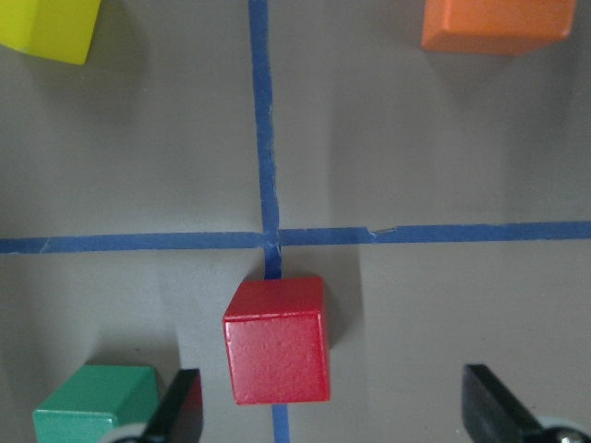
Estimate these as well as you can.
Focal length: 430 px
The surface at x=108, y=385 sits 0.251 m from the camera.
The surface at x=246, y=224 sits 0.245 m from the camera.
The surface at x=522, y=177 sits 0.226 m from the camera.
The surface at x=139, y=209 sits 0.248 m from the camera.
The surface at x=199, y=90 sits 0.230 m from the camera.
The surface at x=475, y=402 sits 0.135 m from the camera.
